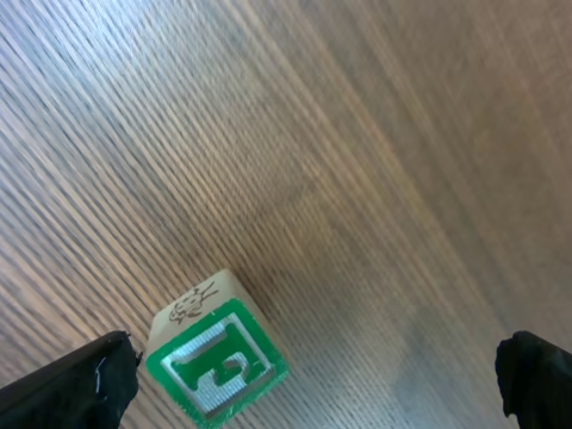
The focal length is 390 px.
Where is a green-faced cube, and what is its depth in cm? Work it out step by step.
Location: (217, 364)
Opposite edges: (164, 386), (262, 316)
Apparent size = sqrt((262 - 164)^2 + (386 - 316)^2) = 120 px
Actual size: about 3.0 cm
Distance = focal length * actual size / apparent size = 390 * 3.0 / 120 = 9.8 cm
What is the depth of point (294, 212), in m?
0.138
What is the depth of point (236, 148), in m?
0.129
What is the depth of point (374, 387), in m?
0.159
